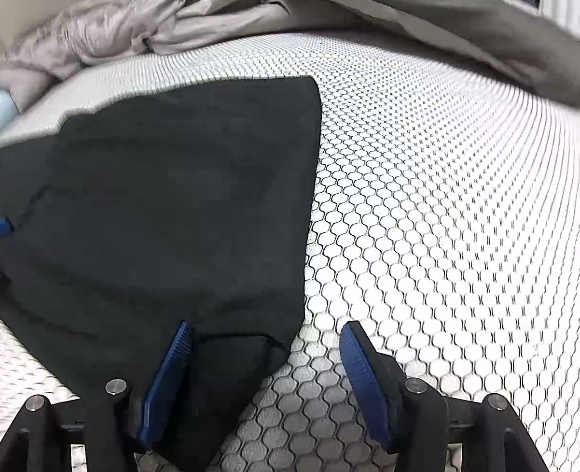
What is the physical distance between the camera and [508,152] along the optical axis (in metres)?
0.221

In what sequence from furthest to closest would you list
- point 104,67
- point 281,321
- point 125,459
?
point 104,67 → point 281,321 → point 125,459

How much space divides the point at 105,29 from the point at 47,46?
0.802 ft

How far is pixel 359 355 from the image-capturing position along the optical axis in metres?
0.085

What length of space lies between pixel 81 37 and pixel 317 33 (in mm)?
651

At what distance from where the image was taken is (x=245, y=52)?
0.443 m

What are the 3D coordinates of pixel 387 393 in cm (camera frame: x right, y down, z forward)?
(2.6, 4.0, 6.6)

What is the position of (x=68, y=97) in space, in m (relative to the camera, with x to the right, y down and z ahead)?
(-0.504, -0.337, 0.496)

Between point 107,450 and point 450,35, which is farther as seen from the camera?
point 450,35

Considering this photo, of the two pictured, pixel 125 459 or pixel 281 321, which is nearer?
pixel 125 459

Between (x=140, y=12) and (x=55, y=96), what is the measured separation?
314 millimetres

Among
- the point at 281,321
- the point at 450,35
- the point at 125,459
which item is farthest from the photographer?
the point at 450,35

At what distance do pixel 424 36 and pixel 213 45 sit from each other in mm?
405

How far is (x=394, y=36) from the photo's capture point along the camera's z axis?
1.532 ft

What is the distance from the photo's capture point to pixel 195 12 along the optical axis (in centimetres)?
47.4

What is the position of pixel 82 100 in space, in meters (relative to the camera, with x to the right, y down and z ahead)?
(-0.417, -0.290, 0.455)

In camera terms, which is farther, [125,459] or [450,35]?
[450,35]

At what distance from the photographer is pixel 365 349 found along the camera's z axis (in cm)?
8.5

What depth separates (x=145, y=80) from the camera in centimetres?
44.9

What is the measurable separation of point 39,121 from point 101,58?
266 millimetres

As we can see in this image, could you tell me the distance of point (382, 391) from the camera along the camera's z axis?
6.7 centimetres

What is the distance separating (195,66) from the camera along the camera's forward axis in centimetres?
44.0

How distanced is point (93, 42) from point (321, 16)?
0.594m
